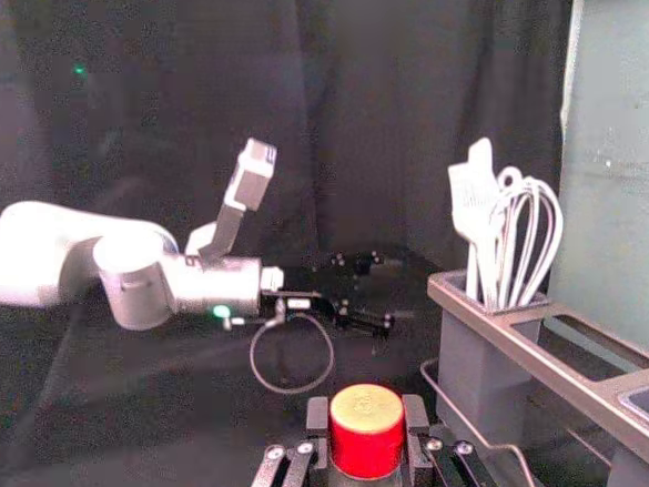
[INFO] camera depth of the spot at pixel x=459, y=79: 32.5 in
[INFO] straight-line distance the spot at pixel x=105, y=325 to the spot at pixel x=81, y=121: 13.9 in
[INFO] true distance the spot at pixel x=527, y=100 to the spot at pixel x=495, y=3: 7.3 in
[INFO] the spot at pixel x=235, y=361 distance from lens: 20.3 in
